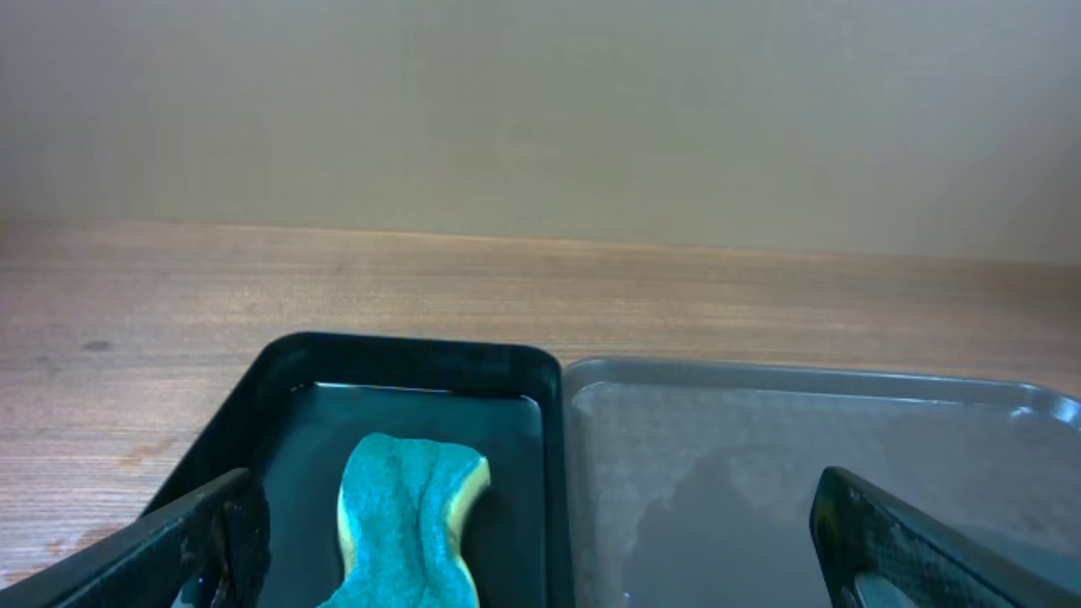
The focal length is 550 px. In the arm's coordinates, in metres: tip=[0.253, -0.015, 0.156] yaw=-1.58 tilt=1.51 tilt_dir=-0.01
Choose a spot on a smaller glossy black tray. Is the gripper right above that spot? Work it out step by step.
Smaller glossy black tray: pixel (407, 362)
Where the gripper would land: below the image
Gap right in the image ≈ -0.075 m
Gap up in the image ≈ 0.224 m
Image right, in the arm's axes = (cos(yaw), sin(yaw)) = (cos(-1.58), sin(-1.58)) = (-0.009, -1.000)
Image up, in the arm's axes = (-sin(yaw), cos(yaw)) = (1.000, -0.009)
Move = gap right × image right + gap up × image up = -0.075 × (-0.009, -1.000) + 0.224 × (1.000, -0.009) = (0.225, 0.073) m
New position = tip + move = (0.253, -0.015) + (0.225, 0.073) = (0.478, 0.058) m
Length of the move = √(0.225² + 0.073²) = 0.237 m
Lined up (within 0.02 m)? 0.237 ≥ 0.02, so no
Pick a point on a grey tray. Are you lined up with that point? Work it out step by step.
Grey tray: pixel (811, 406)
Where the gripper would land: below the image
Gap right in the image ≈ 0.209 m
Gap up in the image ≈ 0.242 m
Image right, in the arm's axes = (cos(yaw), sin(yaw)) = (cos(-1.58), sin(-1.58)) = (-0.009, -1.000)
Image up, in the arm's axes = (-sin(yaw), cos(yaw)) = (1.000, -0.009)
Move = gap right × image right + gap up × image up = 0.209 × (-0.009, -1.000) + 0.242 × (1.000, -0.009) = (0.240, -0.211) m
New position = tip + move = (0.253, -0.015) + (0.240, -0.211) = (0.493, -0.226) m
Length of the move = √(0.240² + (-0.211)²) = 0.320 m
Lined up (within 0.02 m)? 0.320 ≥ 0.02, so no
